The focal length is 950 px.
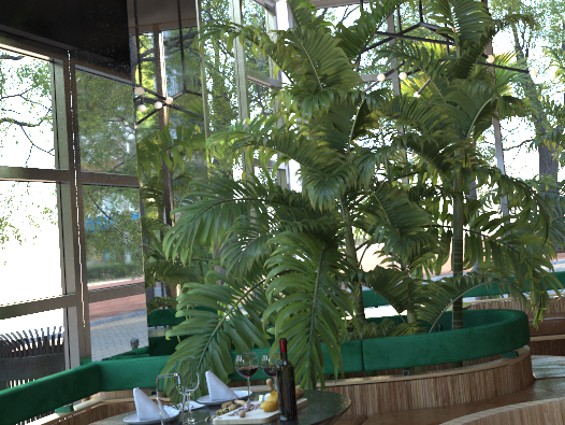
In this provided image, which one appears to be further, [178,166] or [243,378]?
[178,166]

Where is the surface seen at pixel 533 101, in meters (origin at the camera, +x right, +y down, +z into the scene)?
(2.44, -1.07, 9.09)

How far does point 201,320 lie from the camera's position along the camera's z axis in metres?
5.42

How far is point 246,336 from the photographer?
5.43m

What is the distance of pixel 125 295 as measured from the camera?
225 inches

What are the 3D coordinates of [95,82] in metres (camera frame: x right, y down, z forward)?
(-1.08, -0.76, 5.77)

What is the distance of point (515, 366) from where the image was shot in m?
5.22

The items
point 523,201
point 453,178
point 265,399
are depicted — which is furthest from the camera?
point 523,201

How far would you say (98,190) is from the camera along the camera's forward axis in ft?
18.9

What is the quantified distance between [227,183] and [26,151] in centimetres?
114

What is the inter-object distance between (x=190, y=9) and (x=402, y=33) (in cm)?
150

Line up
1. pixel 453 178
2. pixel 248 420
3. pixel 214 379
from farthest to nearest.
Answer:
pixel 453 178 → pixel 214 379 → pixel 248 420

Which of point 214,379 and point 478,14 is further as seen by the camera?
point 478,14

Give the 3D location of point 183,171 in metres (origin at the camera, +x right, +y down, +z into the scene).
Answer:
(-0.62, -0.27, 6.28)

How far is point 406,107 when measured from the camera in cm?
611

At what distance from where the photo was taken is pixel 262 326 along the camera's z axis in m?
5.07

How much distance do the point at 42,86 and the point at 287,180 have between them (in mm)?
4168

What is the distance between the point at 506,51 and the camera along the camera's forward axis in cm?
916

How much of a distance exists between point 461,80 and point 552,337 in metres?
3.82

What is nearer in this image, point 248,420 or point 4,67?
point 248,420

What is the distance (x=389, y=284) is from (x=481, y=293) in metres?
3.71

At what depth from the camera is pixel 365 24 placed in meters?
6.11

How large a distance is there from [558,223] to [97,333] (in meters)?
4.95
